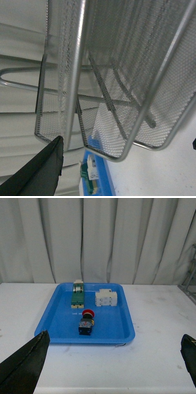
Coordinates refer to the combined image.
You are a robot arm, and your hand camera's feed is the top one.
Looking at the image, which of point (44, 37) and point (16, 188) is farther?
point (44, 37)

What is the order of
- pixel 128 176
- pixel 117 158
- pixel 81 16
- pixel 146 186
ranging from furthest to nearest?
pixel 128 176 → pixel 146 186 → pixel 117 158 → pixel 81 16

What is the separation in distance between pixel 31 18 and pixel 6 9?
0.048m

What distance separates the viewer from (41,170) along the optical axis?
0.075 metres

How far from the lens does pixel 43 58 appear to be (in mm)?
372

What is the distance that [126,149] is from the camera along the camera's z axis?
0.547 ft

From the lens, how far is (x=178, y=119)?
184 mm

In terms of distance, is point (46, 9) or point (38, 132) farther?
point (46, 9)

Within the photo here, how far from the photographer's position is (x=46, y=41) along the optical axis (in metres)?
0.412

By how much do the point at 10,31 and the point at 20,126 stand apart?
11.37 inches

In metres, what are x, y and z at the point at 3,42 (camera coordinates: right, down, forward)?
(-0.218, -0.127, 0.392)

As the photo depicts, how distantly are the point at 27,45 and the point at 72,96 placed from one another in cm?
34.0

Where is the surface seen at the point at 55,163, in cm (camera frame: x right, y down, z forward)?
(-2.3, 3.5, 8.8)

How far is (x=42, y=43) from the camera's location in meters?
0.417

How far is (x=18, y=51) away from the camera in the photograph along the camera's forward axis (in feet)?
1.348

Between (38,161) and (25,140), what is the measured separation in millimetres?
573

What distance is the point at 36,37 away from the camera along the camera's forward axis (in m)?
0.406
